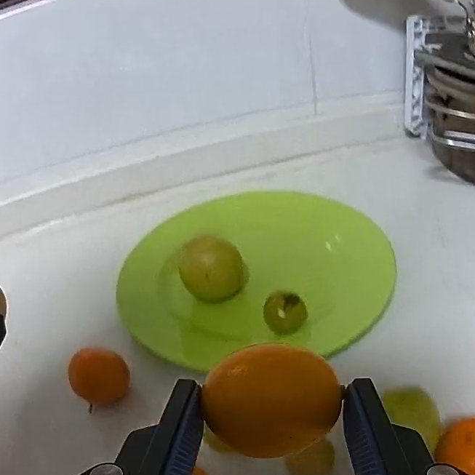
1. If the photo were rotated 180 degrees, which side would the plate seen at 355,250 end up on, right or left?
left
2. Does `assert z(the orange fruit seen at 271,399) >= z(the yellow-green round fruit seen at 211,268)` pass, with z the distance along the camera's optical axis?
no
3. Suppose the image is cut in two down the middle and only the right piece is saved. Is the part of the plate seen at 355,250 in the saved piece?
yes
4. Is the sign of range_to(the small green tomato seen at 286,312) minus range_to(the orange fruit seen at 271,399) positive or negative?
positive
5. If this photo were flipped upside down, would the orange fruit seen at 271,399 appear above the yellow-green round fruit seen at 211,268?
yes
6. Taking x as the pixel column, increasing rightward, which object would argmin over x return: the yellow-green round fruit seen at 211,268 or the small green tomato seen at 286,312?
the yellow-green round fruit
